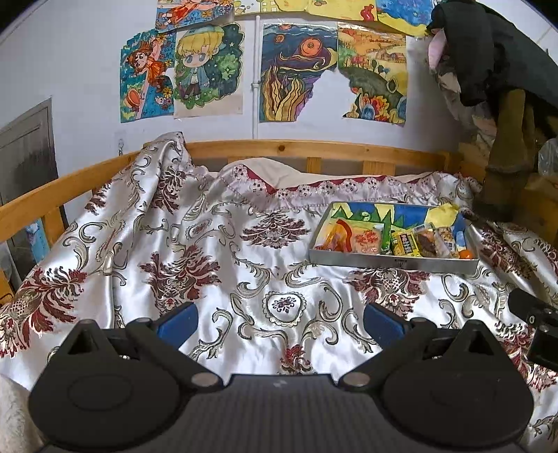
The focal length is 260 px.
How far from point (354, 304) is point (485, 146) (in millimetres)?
642

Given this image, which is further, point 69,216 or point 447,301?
point 69,216

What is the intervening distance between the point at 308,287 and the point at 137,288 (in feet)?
0.871

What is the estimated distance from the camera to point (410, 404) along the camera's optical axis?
0.046m

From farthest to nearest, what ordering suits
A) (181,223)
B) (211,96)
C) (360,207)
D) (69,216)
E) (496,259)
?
(69,216), (211,96), (360,207), (181,223), (496,259)

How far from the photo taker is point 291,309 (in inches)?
14.64

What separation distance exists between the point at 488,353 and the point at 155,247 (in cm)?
49.7

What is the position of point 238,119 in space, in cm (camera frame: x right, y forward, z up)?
(-15.2, 82.6, 43.0)

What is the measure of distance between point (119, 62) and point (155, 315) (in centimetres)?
103.3

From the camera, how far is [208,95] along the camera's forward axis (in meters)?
0.785

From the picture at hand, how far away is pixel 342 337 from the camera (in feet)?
1.116

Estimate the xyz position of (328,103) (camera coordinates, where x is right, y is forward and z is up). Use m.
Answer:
(0.161, 0.794, 0.481)

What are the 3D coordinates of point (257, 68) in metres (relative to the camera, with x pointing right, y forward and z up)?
(-0.084, 0.743, 0.598)

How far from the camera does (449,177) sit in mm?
660

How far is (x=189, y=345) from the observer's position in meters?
0.298

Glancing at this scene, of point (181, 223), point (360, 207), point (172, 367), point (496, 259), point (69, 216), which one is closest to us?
point (172, 367)

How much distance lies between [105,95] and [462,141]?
147.5 cm

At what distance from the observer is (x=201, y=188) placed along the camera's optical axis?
0.664 m

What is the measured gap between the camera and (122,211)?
430mm

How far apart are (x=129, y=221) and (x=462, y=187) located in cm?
82.5

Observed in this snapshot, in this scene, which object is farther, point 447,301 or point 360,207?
point 360,207

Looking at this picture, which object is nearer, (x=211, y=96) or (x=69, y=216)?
(x=211, y=96)

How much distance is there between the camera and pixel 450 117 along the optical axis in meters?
0.767
